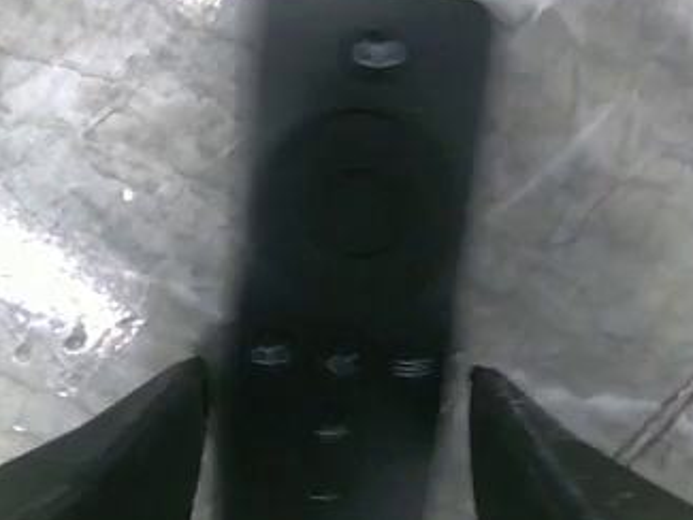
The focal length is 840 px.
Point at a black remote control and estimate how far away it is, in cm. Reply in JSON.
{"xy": [367, 105], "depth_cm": 13.5}
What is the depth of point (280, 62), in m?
0.134
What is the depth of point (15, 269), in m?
0.144
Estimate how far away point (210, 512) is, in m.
0.160
